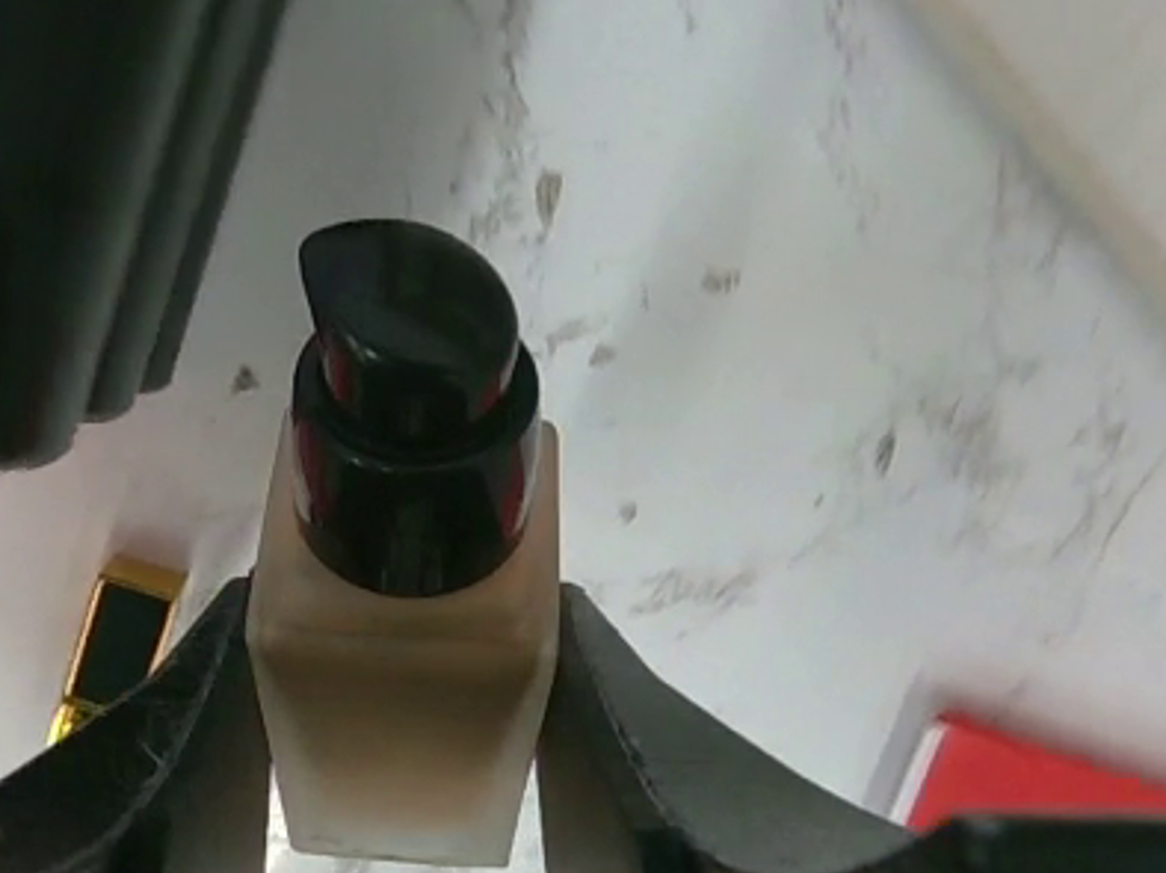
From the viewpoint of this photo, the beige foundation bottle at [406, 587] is 114 millimeters away.
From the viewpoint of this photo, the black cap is 94 millimeters away.
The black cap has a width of 22 millimeters.
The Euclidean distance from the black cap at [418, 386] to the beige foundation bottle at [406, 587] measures 27 millimeters.
